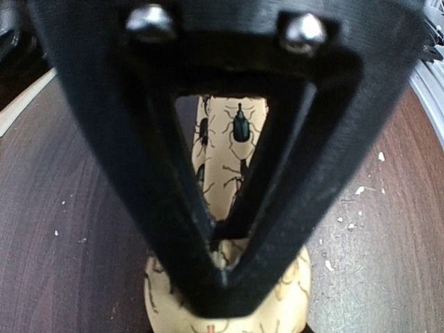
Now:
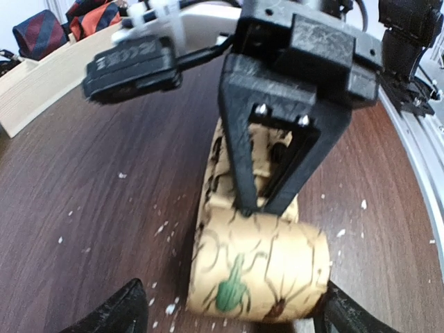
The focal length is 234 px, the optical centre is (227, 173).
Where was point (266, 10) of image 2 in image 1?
moved
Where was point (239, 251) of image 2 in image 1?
moved
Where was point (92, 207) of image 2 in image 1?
[84, 192]
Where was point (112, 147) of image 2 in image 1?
hidden
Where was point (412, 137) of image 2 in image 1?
[423, 82]
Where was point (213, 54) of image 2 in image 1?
moved
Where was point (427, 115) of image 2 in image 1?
[435, 61]
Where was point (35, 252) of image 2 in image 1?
[33, 250]
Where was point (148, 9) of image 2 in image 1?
out of view
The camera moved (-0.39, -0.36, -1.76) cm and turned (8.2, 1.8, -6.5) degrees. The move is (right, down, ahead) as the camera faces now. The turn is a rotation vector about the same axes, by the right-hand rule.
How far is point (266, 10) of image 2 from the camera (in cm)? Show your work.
Same point in image 1: it moved, so can't triangulate
Estimated depth ≈ 7.0 cm
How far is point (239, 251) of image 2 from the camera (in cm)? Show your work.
Same point in image 1: it moved, so can't triangulate
Estimated depth ≈ 8.2 cm
